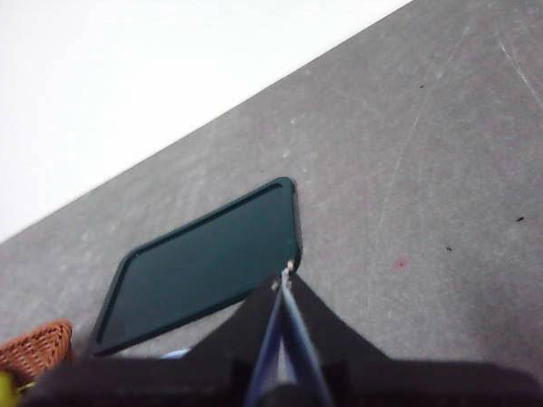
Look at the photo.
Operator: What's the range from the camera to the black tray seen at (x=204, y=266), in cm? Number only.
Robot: 45.8
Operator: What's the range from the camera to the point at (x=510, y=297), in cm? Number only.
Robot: 25.6
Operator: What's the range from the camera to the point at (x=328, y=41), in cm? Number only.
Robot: 73.3
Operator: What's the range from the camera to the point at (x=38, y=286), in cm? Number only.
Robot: 69.3
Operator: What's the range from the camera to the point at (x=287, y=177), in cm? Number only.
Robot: 50.6
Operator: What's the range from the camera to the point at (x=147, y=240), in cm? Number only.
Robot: 59.0
